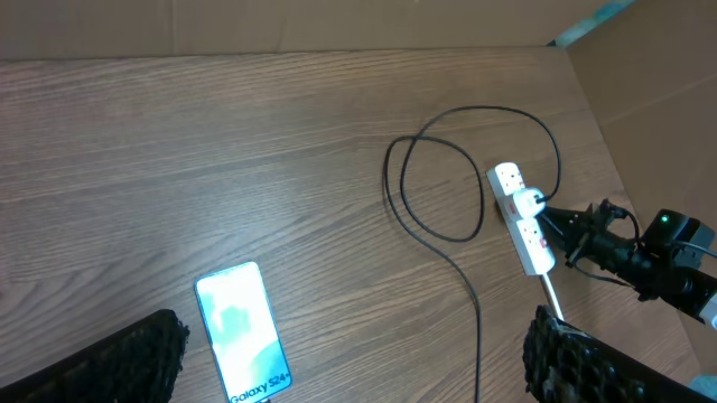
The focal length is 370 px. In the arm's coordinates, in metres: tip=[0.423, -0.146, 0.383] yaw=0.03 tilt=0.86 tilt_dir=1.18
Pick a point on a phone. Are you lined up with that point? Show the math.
Phone: at (252, 365)
Where the gripper would land, going straight down: (218, 318)
Error right in the image: about 0.044 m
Error up in the image: about -0.053 m
Image right, in the arm's axes = (cos(yaw), sin(yaw)) = (cos(0.03), sin(0.03)) = (1.000, 0.030)
Image up, in the arm's axes = (-sin(yaw), cos(yaw)) = (-0.030, 1.000)
Move = error right * image right + error up * image up = 0.044 * (1.000, 0.030) + (-0.053) * (-0.030, 1.000) = (0.046, -0.052) m
Goal = tip + move = (0.423, -0.146) + (0.046, -0.052) = (0.469, -0.198) m
Length of the move = sqrt(0.046^2 + (-0.052)^2) = 0.069 m
Lined up (within 0.02 m)? 0.069 >= 0.02, so no
